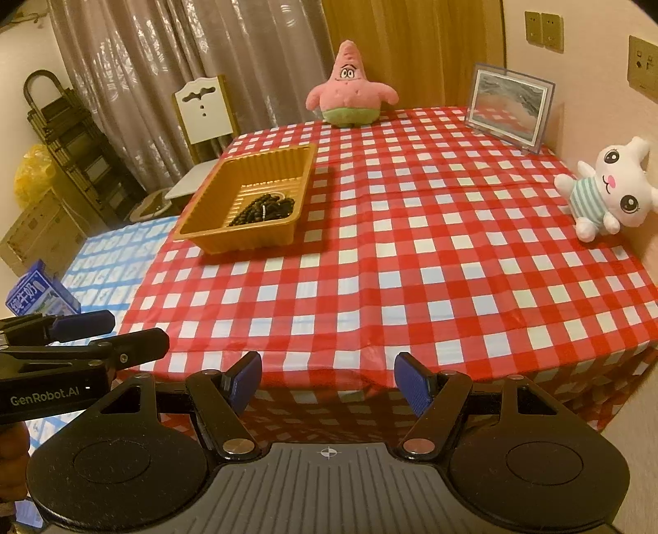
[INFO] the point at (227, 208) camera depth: 56.7 cm
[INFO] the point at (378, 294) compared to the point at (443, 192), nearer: the point at (378, 294)
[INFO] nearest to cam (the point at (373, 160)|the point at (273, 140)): the point at (373, 160)
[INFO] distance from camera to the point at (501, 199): 43.6 cm
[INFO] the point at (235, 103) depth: 151.6 cm
